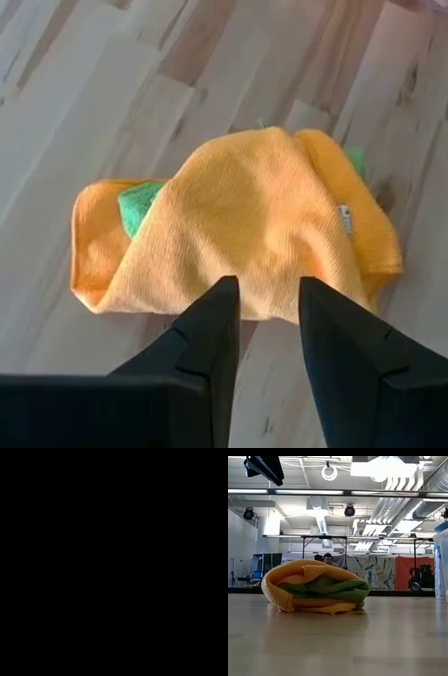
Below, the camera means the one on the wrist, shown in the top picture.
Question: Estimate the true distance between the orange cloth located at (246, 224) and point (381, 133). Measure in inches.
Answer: 6.8 inches

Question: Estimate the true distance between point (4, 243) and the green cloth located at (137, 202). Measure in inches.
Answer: 4.5 inches

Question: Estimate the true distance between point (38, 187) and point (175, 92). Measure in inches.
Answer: 5.7 inches

